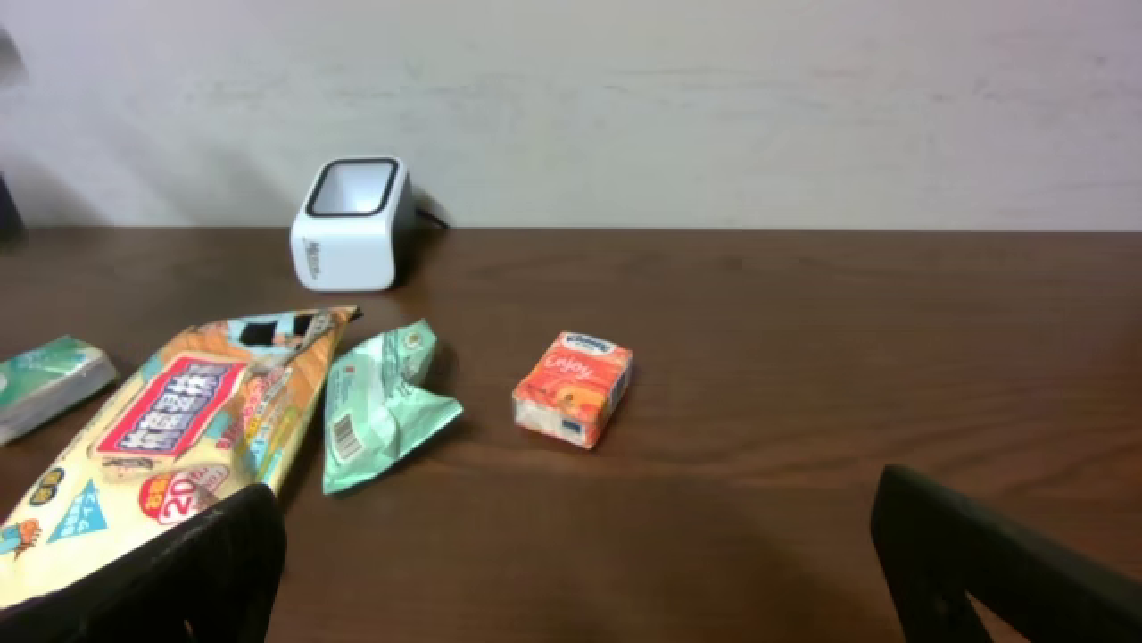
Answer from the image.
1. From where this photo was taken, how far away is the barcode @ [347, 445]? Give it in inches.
12.2in
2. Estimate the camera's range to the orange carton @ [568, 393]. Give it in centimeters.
33.0cm
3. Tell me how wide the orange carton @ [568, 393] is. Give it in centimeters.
5.3cm
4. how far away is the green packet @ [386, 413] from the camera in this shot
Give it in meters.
0.311m
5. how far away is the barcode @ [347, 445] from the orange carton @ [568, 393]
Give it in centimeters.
12.3cm
